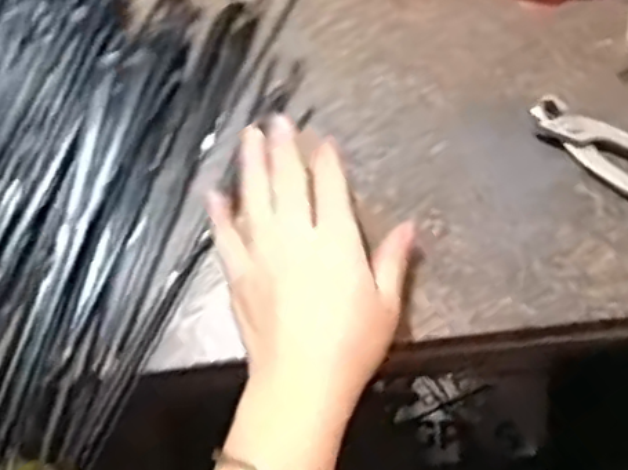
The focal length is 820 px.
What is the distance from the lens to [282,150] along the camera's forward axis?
447mm

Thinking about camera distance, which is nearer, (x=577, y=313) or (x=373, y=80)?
(x=577, y=313)

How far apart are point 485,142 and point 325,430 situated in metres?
0.209

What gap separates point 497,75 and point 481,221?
10.5cm

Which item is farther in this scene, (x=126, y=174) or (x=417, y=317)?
(x=126, y=174)

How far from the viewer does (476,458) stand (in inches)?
46.56

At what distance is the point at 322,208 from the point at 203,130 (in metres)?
0.125

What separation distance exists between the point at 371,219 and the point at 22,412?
20.4 centimetres

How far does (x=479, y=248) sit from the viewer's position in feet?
1.545

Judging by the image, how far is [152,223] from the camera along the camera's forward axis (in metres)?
0.492

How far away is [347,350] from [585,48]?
0.886 feet

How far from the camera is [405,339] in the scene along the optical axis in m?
0.454

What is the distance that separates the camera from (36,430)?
1.458ft

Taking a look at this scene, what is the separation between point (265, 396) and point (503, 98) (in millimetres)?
245

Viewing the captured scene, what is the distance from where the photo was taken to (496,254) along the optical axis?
0.468 metres

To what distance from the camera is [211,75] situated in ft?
1.746

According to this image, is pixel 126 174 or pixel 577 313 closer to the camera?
pixel 577 313

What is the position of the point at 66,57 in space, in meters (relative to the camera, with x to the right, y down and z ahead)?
(-0.139, -0.103, 0.504)

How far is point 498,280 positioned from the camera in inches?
18.17

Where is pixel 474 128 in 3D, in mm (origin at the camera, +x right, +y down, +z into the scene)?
(98, -66, 498)

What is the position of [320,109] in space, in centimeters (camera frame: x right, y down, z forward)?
(0.5, -7.8, 51.6)
